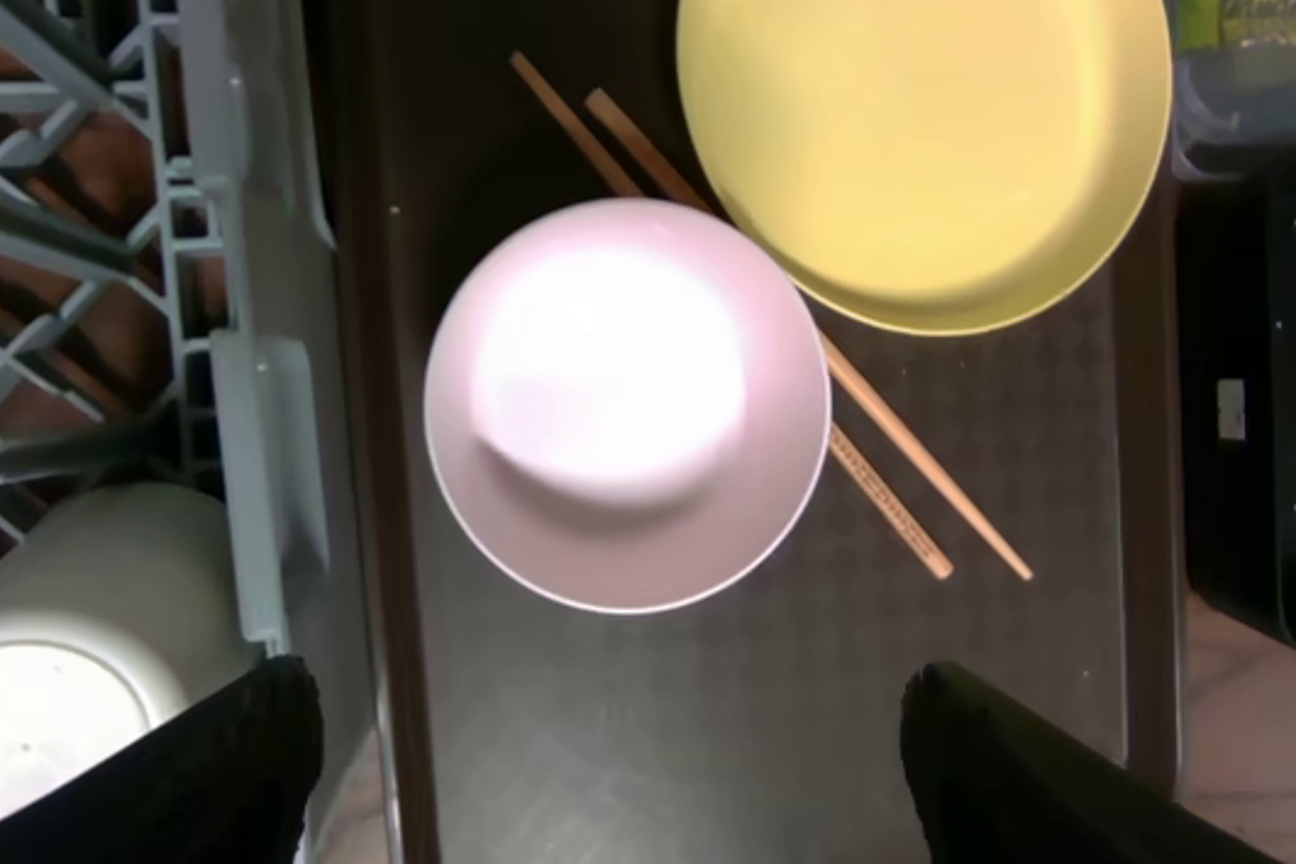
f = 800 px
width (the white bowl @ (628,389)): 4.7 inches
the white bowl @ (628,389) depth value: 10.8 inches
